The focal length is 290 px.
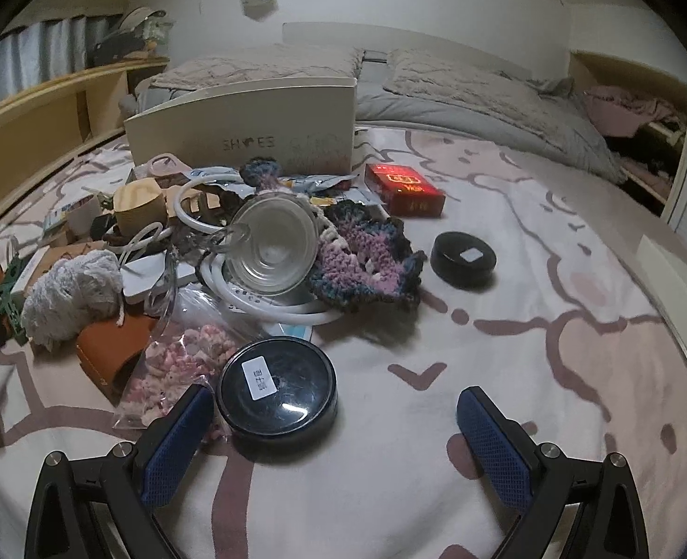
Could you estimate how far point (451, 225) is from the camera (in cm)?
25.2

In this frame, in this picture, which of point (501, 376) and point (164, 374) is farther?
point (501, 376)

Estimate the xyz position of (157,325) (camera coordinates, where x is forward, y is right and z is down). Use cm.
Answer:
(11.8, -9.0, 2.0)

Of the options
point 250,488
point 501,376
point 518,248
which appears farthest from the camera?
point 518,248

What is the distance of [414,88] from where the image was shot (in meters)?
0.76

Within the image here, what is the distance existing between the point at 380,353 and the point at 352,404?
0.104ft

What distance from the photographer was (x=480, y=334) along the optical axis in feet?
0.49

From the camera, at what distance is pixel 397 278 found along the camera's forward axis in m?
0.16

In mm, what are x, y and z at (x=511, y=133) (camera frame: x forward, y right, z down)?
(740, 548, -491)

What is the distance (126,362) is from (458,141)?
634mm

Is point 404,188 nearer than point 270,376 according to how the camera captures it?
No

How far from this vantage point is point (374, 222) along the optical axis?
18.8cm

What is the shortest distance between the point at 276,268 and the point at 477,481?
0.14m

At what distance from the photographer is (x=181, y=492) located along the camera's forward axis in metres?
0.07

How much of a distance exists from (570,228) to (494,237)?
0.16 meters

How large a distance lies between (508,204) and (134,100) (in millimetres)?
1176

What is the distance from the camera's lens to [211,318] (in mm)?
130

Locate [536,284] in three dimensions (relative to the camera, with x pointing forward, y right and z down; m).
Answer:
(0.188, 0.149, 0.001)

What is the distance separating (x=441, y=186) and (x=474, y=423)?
0.31 metres

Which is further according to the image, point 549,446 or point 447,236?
point 447,236

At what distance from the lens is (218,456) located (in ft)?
0.29

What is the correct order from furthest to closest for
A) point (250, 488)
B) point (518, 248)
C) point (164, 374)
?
point (518, 248)
point (164, 374)
point (250, 488)

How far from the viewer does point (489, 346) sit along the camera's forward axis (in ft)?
0.46
